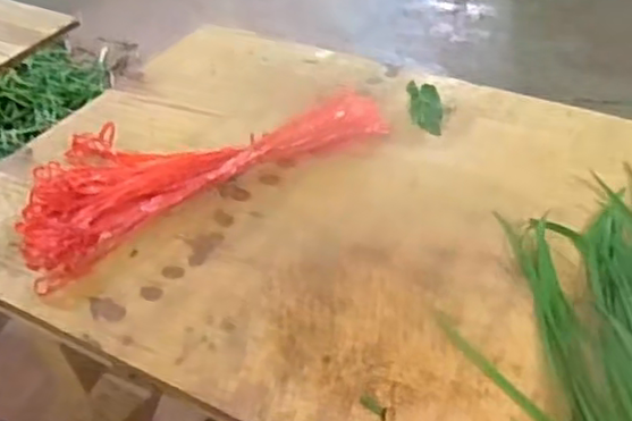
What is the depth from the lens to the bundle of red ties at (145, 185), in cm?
72.2
